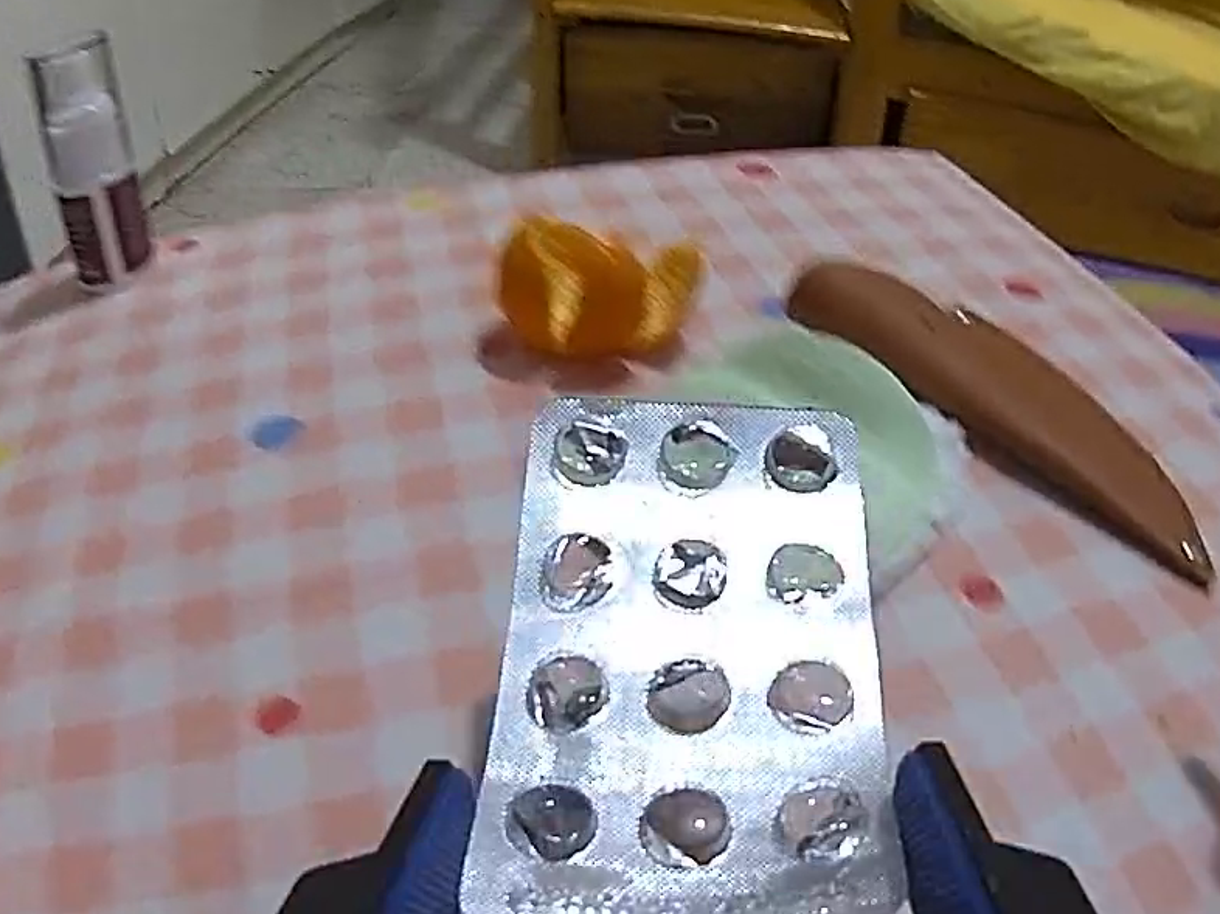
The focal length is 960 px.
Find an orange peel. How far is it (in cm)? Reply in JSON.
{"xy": [593, 287], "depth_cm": 25.1}
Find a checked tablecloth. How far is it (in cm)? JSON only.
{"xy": [143, 683], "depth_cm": 18.5}
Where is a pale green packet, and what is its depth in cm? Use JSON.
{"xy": [890, 452], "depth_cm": 24.0}
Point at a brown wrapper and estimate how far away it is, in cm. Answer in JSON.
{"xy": [1012, 419], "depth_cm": 25.1}
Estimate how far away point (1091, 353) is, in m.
0.304
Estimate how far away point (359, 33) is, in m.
1.887
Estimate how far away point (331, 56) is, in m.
1.773
